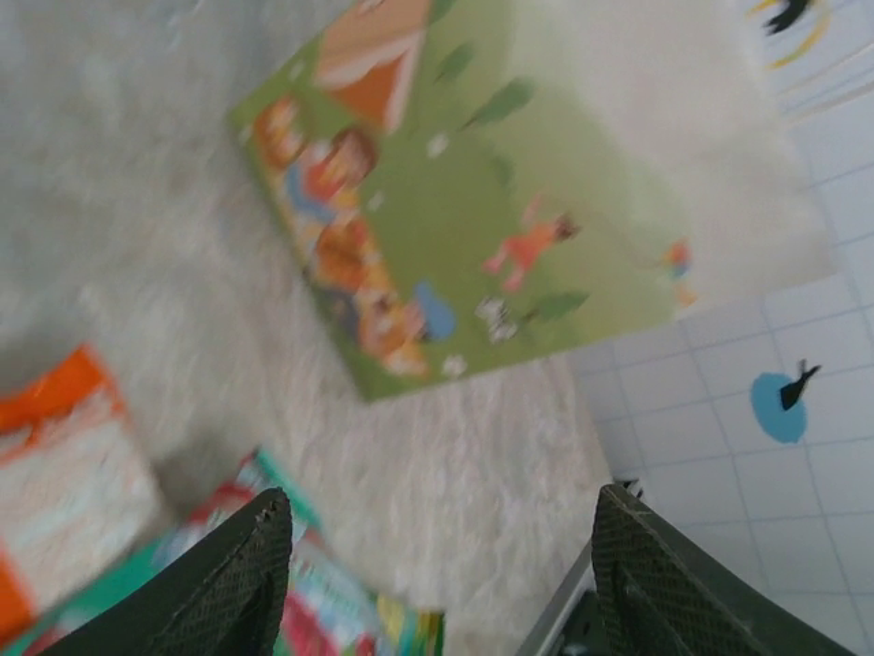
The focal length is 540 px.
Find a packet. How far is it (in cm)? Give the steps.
Pixel: (79, 498)
Endpoints: (81, 347), (81, 586)
Span in pixels = 586 - 347 = 239 px
Real span ~ 9.0 cm
Distance from the camera = focal length * real span / span in pixels = 540 * 9.0 / 239 = 20.3 cm
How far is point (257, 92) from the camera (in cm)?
31.8
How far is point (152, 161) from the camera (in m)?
0.288
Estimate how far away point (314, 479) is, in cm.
31.5
